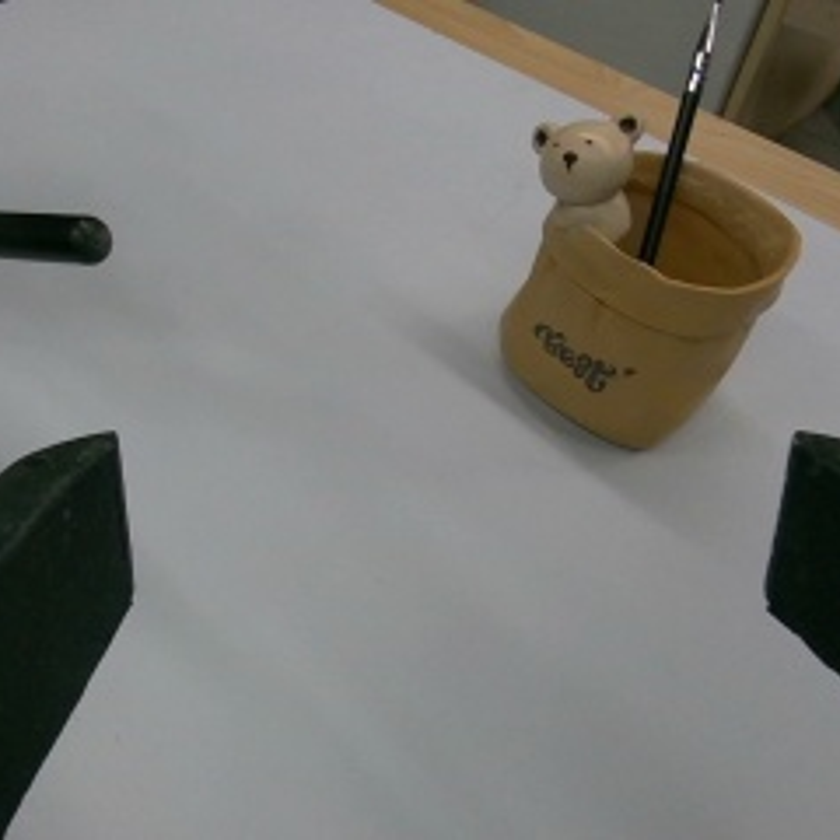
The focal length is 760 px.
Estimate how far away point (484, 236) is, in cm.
35.7
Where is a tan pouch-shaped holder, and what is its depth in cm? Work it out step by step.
Location: (624, 330)
Opposite edges: (560, 411), (720, 177)
Apparent size = sqrt((720 - 560)^2 + (411 - 177)^2) = 283 px
Actual size ≈ 9.7 cm
Distance = focal length * actual size / apparent size = 760 * 9.7 / 283 = 26.0 cm
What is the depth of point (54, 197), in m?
0.356
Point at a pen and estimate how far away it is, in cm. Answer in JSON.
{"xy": [708, 33], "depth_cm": 25.8}
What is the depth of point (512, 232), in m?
0.360
